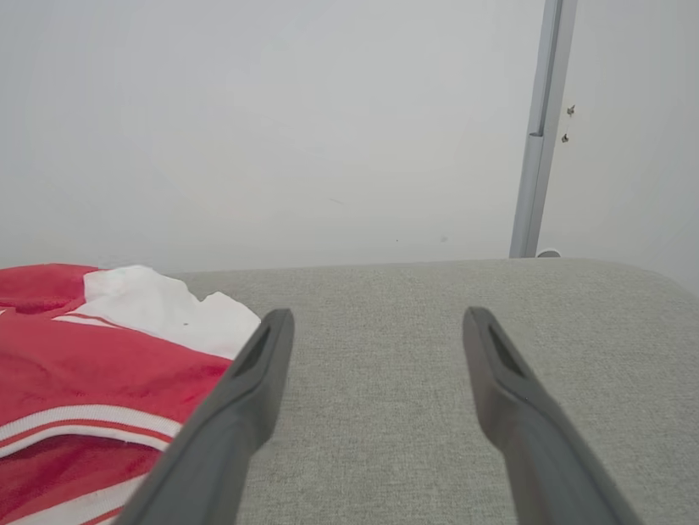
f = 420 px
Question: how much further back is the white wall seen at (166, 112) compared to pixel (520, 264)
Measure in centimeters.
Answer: about 6.8 cm

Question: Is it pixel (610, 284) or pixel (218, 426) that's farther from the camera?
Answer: pixel (610, 284)

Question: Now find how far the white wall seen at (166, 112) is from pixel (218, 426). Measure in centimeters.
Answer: about 53.4 cm

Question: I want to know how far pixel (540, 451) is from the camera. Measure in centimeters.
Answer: about 6.8 cm

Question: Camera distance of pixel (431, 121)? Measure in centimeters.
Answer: about 54.1 cm

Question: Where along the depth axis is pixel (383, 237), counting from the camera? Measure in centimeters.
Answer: about 62.1 cm

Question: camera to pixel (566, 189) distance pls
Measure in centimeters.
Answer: about 62.4 cm

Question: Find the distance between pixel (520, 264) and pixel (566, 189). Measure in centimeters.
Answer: about 25.3 cm

